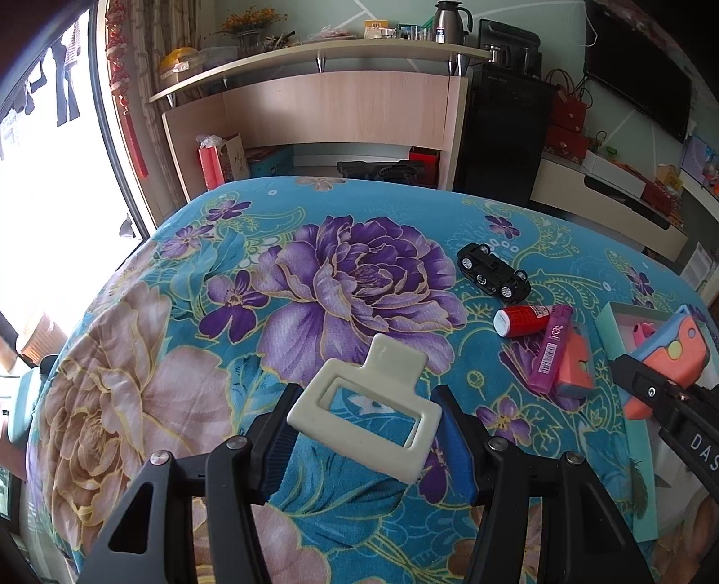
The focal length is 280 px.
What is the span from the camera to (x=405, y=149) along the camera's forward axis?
1313mm

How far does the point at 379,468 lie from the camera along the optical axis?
80 mm

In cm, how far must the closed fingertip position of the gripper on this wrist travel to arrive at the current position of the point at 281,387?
7.3

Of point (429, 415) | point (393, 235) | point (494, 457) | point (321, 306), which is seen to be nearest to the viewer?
point (494, 457)

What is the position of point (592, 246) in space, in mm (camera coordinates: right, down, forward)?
(327, -101, 287)

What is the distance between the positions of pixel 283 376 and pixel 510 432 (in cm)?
16.0

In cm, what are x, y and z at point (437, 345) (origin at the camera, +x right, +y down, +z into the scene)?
(5.4, 2.1, 20.1)

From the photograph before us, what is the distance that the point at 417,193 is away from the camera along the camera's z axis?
1.149ft

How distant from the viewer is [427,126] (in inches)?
41.48

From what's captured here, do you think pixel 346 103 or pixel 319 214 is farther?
pixel 346 103

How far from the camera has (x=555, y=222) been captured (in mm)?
317

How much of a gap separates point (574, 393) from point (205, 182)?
61.07 inches

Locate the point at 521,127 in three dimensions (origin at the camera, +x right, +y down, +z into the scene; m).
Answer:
(0.647, -0.783, 0.801)

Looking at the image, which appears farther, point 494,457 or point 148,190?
point 148,190

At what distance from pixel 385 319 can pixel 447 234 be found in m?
0.138

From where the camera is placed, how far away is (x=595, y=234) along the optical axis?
0.312m

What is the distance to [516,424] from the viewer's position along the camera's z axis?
15.8 centimetres

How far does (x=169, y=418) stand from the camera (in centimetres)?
15.5

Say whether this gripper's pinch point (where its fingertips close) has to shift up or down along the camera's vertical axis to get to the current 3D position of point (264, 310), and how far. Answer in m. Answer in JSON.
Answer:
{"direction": "up", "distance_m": 0.040}

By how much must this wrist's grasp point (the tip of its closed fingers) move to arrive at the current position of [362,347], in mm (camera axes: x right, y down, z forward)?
(-1, -13, 70)

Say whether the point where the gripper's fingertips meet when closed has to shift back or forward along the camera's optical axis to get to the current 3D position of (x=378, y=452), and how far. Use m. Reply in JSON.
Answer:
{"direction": "back", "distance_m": 0.049}

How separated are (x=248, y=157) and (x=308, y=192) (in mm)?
1224

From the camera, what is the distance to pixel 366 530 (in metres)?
0.119

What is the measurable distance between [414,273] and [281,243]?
0.144 metres

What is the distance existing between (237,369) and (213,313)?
0.064 metres

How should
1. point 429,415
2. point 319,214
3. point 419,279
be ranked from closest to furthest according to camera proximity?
point 429,415 < point 419,279 < point 319,214

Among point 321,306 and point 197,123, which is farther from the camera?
point 197,123
